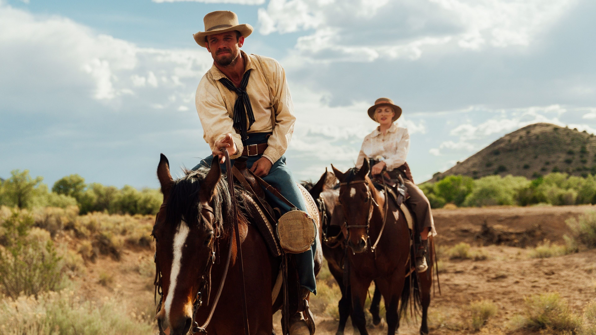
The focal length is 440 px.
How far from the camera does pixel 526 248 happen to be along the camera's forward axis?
1716 cm

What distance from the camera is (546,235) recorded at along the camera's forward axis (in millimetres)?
17828

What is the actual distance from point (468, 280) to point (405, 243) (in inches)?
244

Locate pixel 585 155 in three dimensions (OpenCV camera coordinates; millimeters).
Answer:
(38120, -1654, 58438)

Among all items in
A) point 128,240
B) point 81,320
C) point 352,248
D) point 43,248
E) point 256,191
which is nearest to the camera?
point 256,191

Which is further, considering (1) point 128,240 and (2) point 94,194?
(2) point 94,194

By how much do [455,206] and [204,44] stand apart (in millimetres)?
31485

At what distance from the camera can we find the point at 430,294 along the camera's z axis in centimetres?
1094

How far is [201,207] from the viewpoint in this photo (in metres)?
2.41

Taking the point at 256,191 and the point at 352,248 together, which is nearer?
the point at 256,191

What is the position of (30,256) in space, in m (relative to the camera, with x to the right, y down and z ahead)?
(-5.75, 1.91, 9.51)

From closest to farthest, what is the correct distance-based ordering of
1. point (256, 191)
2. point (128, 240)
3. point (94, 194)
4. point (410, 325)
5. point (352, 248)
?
point (256, 191)
point (352, 248)
point (410, 325)
point (128, 240)
point (94, 194)

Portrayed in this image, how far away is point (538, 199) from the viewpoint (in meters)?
28.7

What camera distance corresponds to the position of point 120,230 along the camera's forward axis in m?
17.0

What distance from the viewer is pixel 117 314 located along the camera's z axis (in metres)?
7.36

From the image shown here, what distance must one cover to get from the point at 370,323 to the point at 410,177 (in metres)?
3.13

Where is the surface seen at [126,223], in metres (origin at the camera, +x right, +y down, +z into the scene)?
(-6.92, 2.26, 17.86)

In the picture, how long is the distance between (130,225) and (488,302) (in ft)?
44.6

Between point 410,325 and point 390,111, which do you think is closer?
point 390,111

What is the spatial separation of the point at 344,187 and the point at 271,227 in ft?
8.97

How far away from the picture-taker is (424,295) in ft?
24.6

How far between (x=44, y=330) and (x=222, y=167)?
4710 mm

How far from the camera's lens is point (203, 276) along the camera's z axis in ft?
7.88
